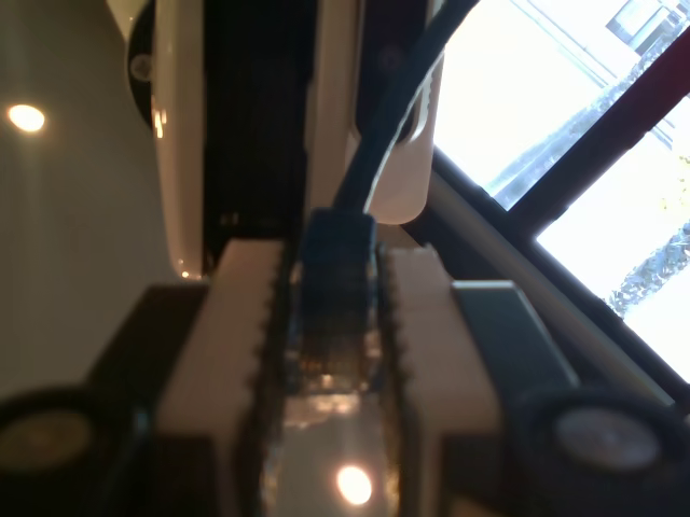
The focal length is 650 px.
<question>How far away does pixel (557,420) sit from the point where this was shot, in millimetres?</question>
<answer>67 millimetres</answer>
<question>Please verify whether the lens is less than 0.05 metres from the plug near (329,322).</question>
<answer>no</answer>
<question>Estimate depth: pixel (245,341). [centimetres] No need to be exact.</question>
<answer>9 centimetres</answer>
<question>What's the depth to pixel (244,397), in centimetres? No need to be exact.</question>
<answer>8 centimetres</answer>
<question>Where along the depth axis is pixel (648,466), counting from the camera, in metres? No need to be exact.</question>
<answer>0.06 metres</answer>
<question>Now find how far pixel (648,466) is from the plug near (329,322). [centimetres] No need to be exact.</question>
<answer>6 centimetres</answer>
